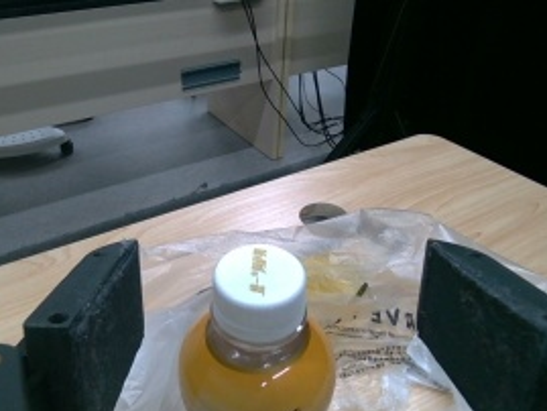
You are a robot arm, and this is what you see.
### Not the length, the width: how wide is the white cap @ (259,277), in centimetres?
Approx. 3 cm

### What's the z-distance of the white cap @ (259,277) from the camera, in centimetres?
Approx. 14 cm

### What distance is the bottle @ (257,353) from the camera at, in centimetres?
Approx. 14 cm

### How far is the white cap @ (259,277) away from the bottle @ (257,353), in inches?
Approx. 1 in

